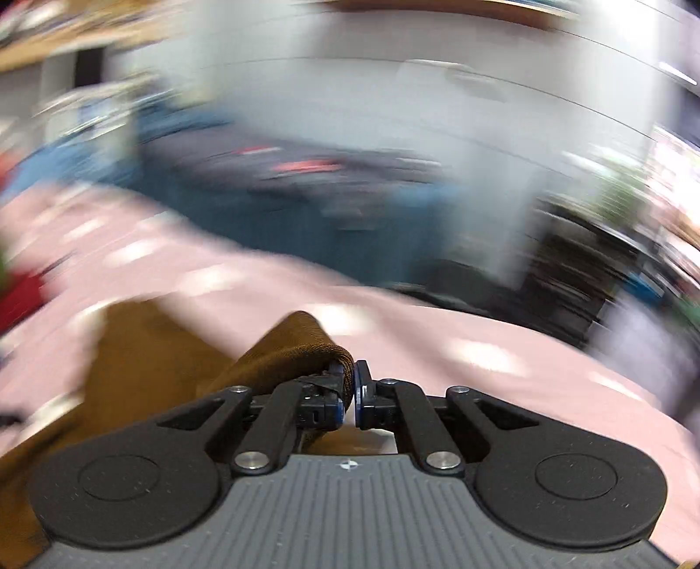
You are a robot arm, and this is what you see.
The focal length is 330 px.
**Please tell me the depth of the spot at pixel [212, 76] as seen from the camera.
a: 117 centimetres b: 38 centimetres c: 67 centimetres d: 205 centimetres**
d: 205 centimetres

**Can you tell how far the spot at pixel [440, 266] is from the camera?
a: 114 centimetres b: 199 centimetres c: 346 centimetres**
a: 114 centimetres

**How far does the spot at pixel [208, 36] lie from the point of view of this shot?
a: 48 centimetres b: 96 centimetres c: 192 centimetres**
c: 192 centimetres

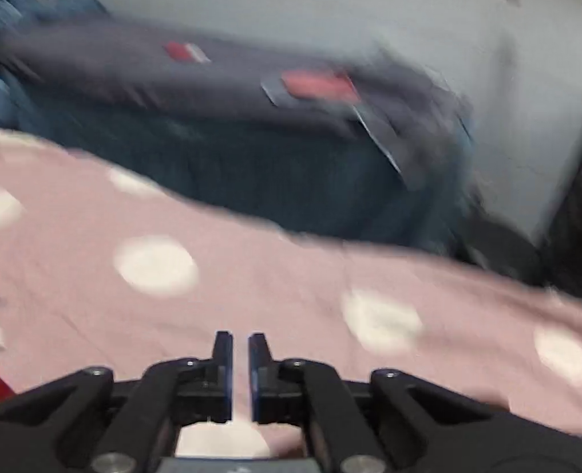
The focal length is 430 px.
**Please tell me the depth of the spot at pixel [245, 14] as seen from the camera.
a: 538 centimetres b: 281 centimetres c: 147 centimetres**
c: 147 centimetres

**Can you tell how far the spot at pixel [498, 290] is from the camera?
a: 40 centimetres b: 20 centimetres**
a: 40 centimetres

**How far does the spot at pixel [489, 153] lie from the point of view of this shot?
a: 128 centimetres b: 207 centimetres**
a: 128 centimetres

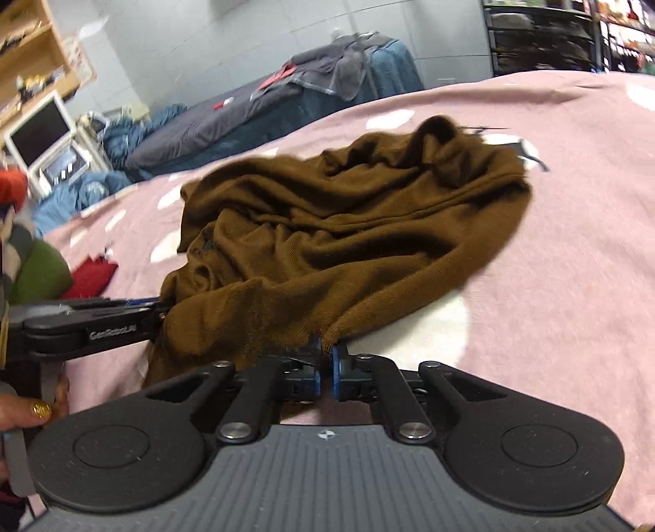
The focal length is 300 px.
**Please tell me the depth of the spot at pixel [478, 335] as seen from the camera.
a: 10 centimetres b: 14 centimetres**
b: 14 centimetres

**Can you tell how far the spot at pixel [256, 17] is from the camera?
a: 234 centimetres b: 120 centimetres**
b: 120 centimetres

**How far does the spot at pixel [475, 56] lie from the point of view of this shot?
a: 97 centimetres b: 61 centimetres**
a: 97 centimetres

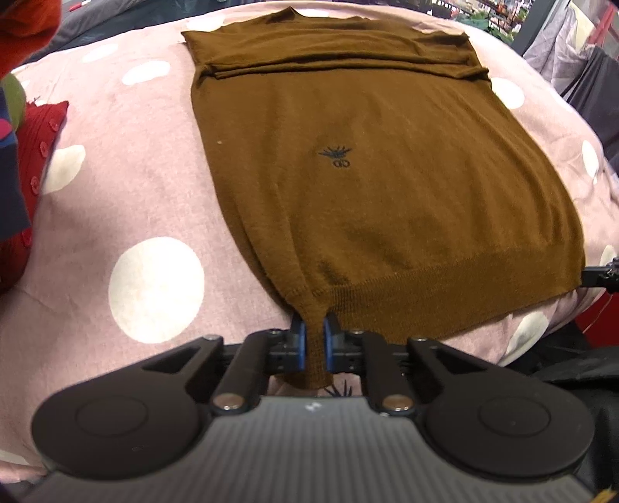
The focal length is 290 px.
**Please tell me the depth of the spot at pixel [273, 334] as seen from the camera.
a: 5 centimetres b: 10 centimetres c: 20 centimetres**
b: 10 centimetres

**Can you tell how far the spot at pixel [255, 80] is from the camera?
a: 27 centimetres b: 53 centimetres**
a: 27 centimetres

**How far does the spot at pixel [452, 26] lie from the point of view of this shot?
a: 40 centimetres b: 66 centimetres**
a: 40 centimetres

